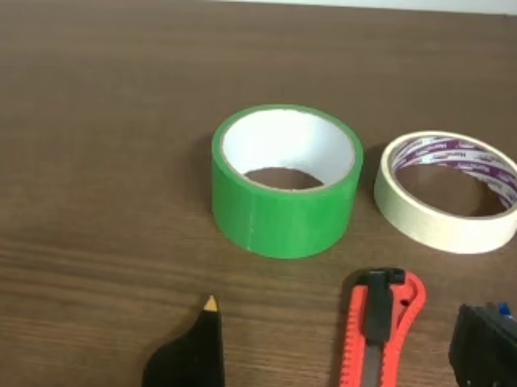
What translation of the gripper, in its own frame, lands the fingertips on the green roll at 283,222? In the gripper's own frame, the offset from the fingertips to the green roll at 283,222 is 4.0 cm right, 9.1 cm down and 17.3 cm forward.
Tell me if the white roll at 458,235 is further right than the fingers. yep
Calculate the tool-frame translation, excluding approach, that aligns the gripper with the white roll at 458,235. The sideways and vertical offset from the gripper's axis to the white roll at 458,235 is 14.4 cm right and 10.5 cm down.
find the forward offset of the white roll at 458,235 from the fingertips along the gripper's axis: Moving straight along its axis, the tool tip reaches the level of the white roll at 458,235 after 18.1 cm.
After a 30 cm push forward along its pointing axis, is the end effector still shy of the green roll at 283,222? nope
